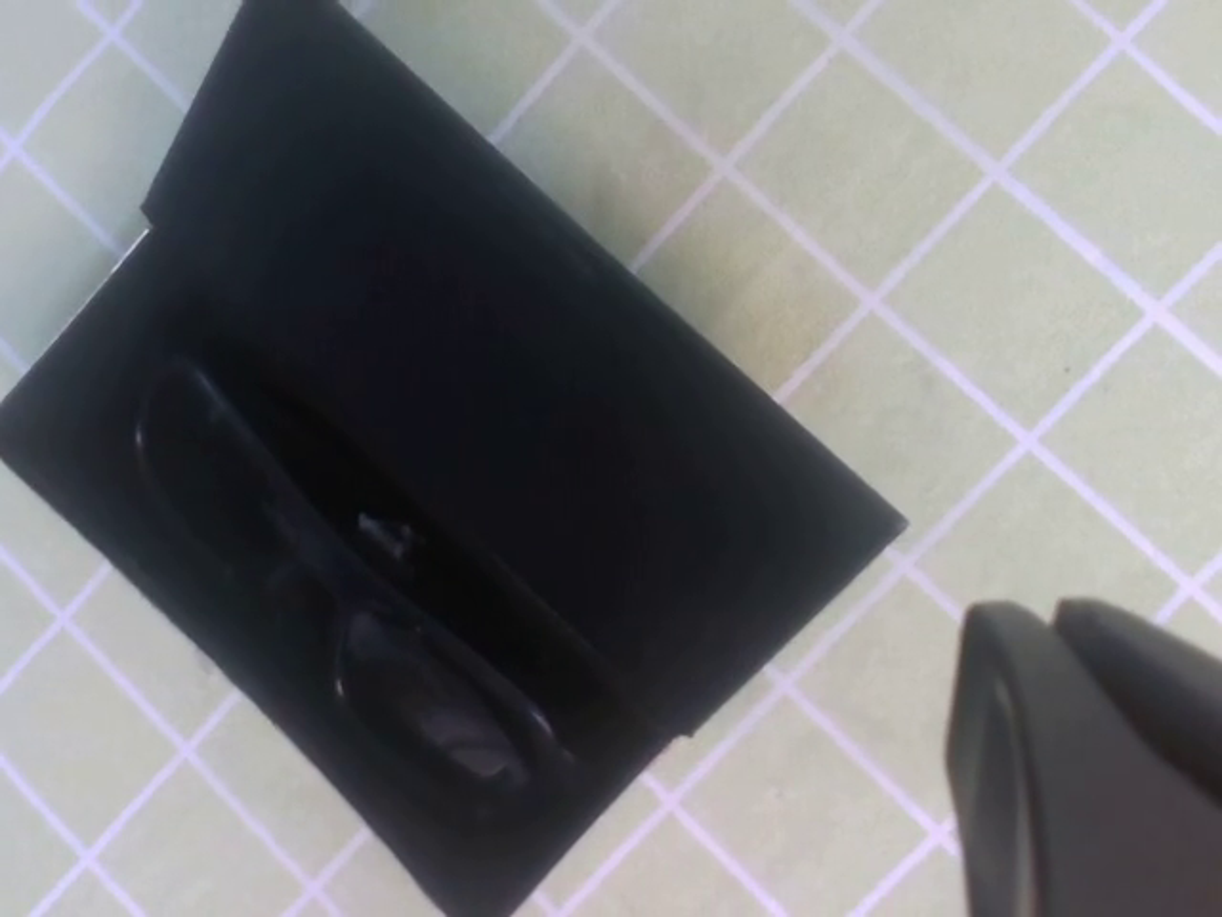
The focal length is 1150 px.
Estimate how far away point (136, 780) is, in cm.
29.7
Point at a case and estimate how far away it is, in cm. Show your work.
Pixel: (514, 342)
Edge pixels: (214, 660), (593, 243)
Size in the image = √((593 − 214)² + (660 − 243)²) = 563 px
Physical size ≈ 12.8 cm
Distance = focal length × physical size / size in the image = 1150 × 12.8 / 563 = 26.1 cm
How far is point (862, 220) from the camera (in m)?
0.30
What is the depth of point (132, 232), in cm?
30.9
